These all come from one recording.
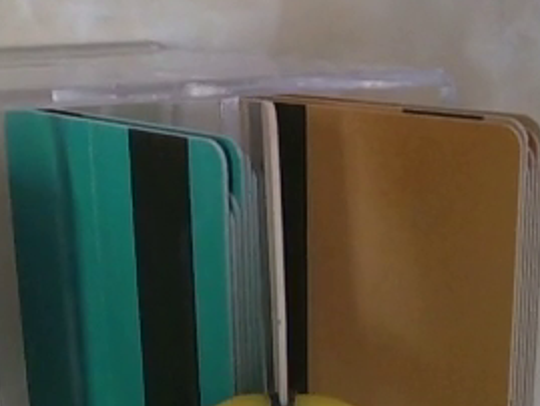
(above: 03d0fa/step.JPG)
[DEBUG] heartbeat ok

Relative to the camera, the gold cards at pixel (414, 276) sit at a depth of 112 mm.
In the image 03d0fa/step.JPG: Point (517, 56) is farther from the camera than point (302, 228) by 83 mm.
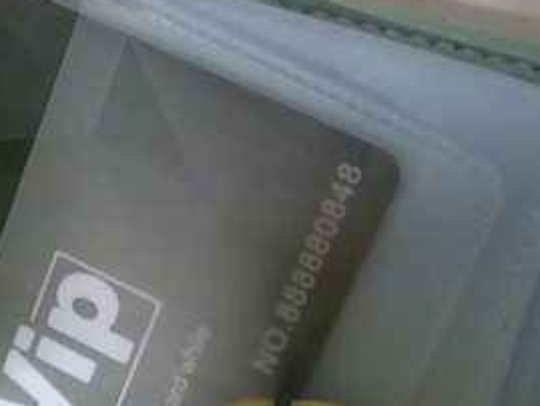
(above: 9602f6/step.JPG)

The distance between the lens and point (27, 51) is 95 mm.
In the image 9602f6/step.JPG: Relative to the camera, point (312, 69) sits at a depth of 88 mm.
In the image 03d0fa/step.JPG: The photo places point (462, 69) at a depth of 198 mm.
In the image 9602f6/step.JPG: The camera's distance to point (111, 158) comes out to 94 mm.
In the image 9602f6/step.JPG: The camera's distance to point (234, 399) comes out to 95 mm.
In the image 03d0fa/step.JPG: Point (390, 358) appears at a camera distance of 117 mm.
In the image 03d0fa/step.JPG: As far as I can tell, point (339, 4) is 177 mm from the camera.
